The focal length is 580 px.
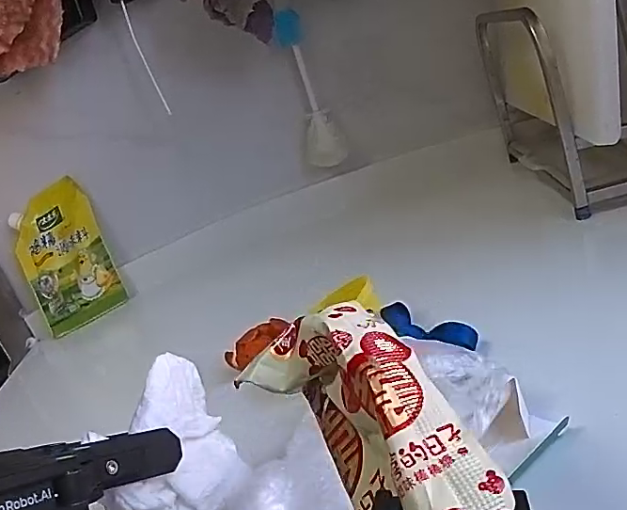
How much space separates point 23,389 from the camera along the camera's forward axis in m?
0.60

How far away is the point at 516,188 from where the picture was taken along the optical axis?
0.53 meters

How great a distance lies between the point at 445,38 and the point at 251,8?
8.15 inches

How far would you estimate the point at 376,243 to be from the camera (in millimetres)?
524

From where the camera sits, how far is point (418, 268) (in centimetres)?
43.8

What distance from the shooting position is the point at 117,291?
27.27 inches

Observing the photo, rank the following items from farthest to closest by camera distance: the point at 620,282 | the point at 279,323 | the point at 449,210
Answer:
1. the point at 449,210
2. the point at 279,323
3. the point at 620,282

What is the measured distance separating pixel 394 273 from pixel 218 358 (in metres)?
0.15

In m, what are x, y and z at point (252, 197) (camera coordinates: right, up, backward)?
(-0.072, 0.068, -0.672)

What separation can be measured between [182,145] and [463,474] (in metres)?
0.61

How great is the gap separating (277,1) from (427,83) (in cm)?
18.4

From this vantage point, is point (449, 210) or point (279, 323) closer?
point (279, 323)

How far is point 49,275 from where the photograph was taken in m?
0.69

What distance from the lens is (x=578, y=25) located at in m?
0.33

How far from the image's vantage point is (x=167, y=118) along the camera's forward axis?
64.4cm

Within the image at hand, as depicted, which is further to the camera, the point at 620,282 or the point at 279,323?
the point at 279,323

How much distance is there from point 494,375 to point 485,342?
7.4 cm

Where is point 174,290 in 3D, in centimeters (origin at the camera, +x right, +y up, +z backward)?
(-16.0, -3.5, -65.2)

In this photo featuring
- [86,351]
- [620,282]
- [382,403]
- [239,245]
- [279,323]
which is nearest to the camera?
[382,403]

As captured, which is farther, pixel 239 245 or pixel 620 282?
pixel 239 245

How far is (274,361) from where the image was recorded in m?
0.15

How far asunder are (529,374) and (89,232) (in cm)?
57.4

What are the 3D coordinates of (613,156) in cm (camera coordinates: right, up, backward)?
(23.4, 8.9, -42.0)
